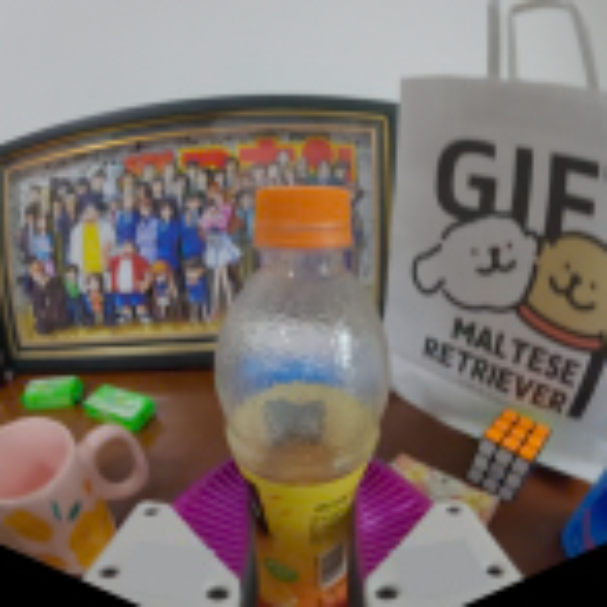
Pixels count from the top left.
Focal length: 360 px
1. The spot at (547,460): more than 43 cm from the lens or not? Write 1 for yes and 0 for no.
0
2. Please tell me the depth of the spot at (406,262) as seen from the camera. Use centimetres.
35.7
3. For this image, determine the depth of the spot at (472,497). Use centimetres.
24.0
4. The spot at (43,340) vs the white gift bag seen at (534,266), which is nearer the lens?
white gift bag seen at (534,266)
